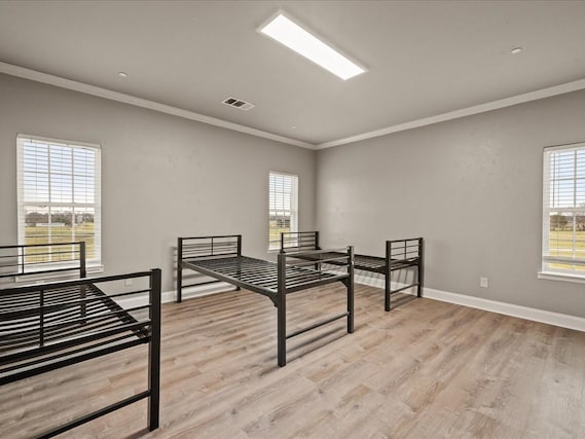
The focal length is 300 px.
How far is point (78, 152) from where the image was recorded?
11.3 feet

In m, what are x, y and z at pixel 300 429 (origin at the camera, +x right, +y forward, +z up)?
(0.05, 1.76, -1.23)

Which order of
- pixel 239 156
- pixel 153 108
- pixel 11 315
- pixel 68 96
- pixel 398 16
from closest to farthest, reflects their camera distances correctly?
pixel 11 315 < pixel 398 16 < pixel 68 96 < pixel 153 108 < pixel 239 156

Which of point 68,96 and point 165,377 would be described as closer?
point 165,377

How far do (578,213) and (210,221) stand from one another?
15.0 feet

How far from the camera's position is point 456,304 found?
13.6ft

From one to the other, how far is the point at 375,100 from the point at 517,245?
2.50 m

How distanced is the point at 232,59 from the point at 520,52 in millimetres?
2591

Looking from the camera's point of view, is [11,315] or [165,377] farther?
[165,377]

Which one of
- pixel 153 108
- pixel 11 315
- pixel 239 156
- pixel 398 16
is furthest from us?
pixel 239 156

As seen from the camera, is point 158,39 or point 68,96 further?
point 68,96

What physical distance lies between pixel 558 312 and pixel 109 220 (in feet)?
17.4

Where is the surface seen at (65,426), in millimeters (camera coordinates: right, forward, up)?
(-1130, 1475, -1027)

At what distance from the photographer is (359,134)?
5.29 meters

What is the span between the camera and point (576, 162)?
3.39 metres

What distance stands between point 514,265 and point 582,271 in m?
0.60

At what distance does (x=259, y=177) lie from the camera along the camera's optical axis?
205 inches

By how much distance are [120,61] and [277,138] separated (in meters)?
2.90

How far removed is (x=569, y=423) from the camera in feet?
6.09

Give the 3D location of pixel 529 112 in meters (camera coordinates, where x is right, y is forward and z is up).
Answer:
(2.82, 3.62, 1.27)

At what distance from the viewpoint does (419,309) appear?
3.92 metres

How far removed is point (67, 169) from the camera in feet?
11.1

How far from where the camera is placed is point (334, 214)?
5.83 metres
